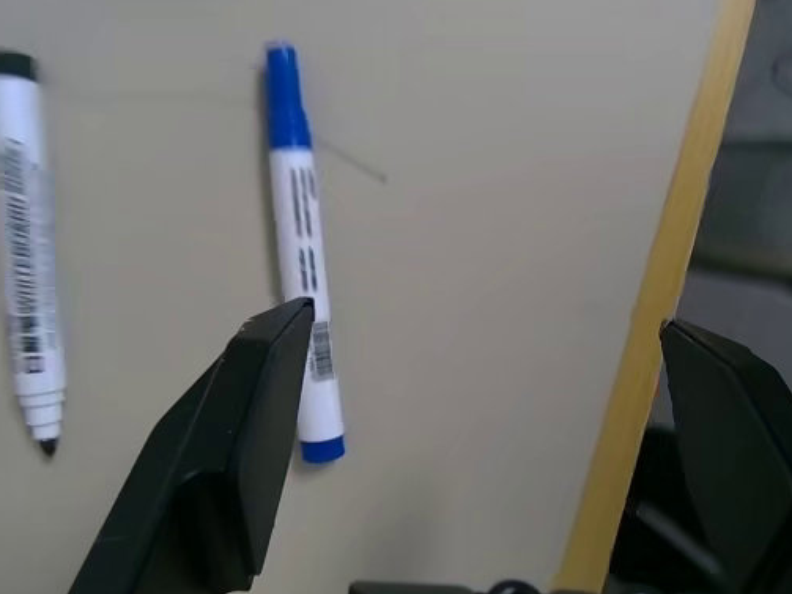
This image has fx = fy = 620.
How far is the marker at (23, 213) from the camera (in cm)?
18.4
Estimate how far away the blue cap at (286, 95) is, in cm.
19.5
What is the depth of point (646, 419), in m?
0.239
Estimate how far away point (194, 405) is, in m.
0.088
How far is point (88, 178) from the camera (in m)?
0.193
